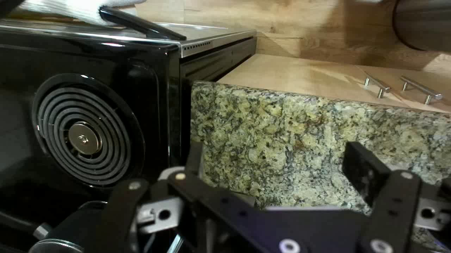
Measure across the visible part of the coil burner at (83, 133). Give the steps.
True size: about 18.7 cm
Endpoints: (60, 88), (110, 184)
Size in pixels = sqrt((110 - 60)^2 + (184 - 88)^2) = 108 px
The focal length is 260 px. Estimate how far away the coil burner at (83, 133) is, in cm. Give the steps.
Distance = focal length * true size / size in pixels = 260 * 18.7 / 108 = 45.0 cm
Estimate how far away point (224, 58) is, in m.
0.672
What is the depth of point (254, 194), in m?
0.488
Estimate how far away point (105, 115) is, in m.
0.421
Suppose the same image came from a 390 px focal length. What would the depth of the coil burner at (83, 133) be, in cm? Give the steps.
Distance = focal length * true size / size in pixels = 390 * 18.7 / 108 = 67.5 cm
